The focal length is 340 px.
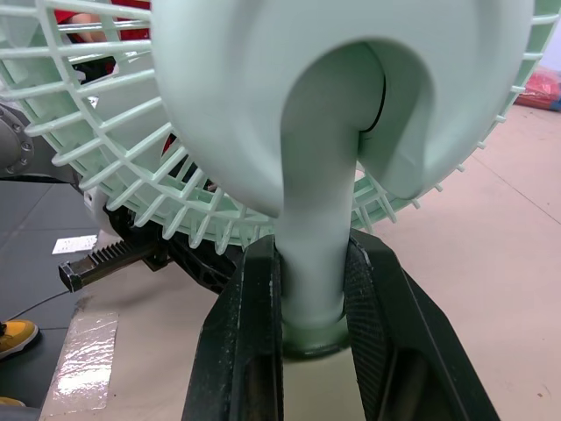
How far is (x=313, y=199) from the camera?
70mm

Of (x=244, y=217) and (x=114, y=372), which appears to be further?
(x=114, y=372)

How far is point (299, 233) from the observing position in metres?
0.076

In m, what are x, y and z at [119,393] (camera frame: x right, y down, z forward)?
(-0.085, 0.094, 0.179)

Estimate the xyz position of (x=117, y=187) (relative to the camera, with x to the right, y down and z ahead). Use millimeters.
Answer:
(-41, -6, 86)

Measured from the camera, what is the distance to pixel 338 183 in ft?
0.228

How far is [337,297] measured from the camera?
0.293ft

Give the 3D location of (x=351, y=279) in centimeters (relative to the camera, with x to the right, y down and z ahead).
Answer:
(1.6, 1.5, 7.9)

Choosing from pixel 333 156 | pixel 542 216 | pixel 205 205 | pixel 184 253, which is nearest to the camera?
pixel 333 156

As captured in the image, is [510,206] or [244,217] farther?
[510,206]

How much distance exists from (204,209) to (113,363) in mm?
151

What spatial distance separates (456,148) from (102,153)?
75 mm

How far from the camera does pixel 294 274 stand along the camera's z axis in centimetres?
8.2

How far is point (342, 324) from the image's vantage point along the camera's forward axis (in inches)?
3.71

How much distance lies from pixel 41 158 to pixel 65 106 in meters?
0.187

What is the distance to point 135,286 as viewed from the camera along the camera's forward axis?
0.769 ft

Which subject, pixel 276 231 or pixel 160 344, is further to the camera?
pixel 160 344

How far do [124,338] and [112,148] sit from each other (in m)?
0.165

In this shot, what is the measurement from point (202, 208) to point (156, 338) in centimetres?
14.6

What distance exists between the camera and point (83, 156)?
80 millimetres

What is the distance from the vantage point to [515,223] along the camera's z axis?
11.62 inches

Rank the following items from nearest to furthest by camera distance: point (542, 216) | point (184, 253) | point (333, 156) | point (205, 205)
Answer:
point (333, 156), point (205, 205), point (184, 253), point (542, 216)
